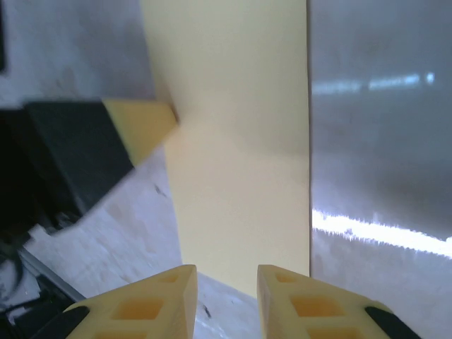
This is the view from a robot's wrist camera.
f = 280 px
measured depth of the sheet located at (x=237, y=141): 14 cm.
